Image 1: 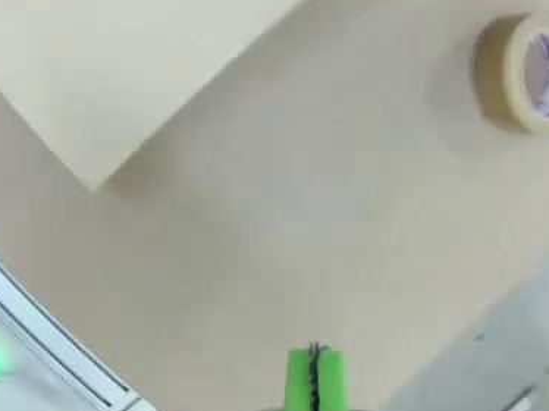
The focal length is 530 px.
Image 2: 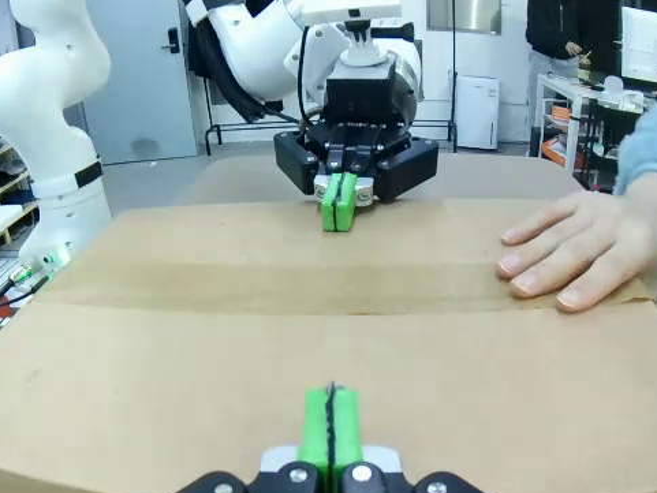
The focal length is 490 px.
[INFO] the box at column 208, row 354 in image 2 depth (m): 0.198
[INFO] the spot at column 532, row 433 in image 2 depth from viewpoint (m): 0.149
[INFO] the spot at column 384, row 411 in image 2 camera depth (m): 0.166
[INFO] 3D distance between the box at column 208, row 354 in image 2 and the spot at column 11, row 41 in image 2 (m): 3.799
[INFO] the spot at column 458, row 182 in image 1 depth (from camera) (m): 0.450
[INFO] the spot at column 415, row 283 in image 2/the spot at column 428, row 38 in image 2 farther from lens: spot at column 428, row 38 in image 2
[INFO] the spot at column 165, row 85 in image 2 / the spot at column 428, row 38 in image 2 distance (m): 2.029
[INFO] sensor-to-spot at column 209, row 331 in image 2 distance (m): 0.216
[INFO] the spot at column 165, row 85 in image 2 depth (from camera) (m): 3.493
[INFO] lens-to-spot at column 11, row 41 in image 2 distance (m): 2.823
